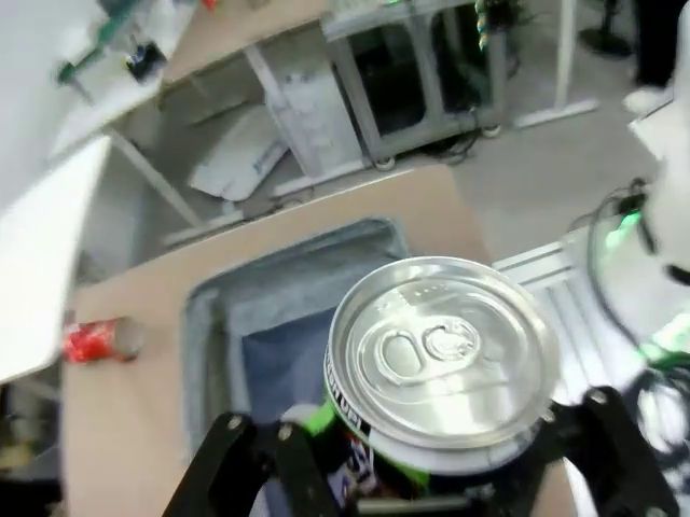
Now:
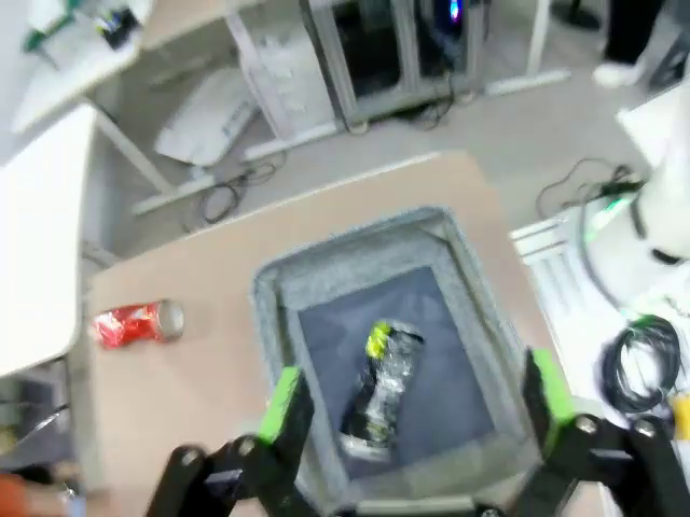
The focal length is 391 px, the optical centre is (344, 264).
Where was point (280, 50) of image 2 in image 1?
[304, 85]
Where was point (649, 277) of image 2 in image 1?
[671, 302]
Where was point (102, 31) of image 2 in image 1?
[127, 64]
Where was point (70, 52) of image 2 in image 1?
[102, 86]
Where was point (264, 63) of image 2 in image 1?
[288, 98]
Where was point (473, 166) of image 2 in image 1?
[452, 180]
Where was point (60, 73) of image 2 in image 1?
[92, 107]
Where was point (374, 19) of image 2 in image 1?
[400, 53]
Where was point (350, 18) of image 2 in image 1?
[372, 52]
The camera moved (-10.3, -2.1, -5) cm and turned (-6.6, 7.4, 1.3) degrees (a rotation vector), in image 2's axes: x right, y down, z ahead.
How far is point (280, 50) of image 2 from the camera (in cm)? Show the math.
Match in image 1: (304, 85)
Lens distortion: too large to triangulate
Estimated depth ≈ 128.5 cm
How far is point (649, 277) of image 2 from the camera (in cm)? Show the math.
Match in image 1: (671, 302)
Lens distortion: too large to triangulate
Estimated depth ≈ 40.4 cm
